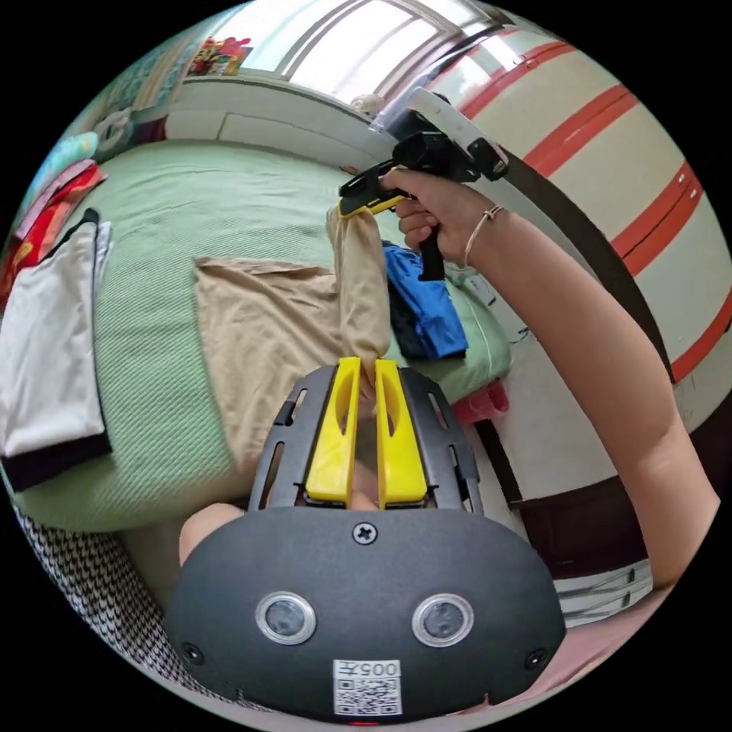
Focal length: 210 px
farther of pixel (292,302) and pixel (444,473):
pixel (292,302)
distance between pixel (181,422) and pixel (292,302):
26.9 centimetres
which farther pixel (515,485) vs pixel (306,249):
pixel (515,485)
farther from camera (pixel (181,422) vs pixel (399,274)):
pixel (399,274)
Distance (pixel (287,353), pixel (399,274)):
31.7 centimetres
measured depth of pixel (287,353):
32.2 centimetres
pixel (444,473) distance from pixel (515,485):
169.8 centimetres
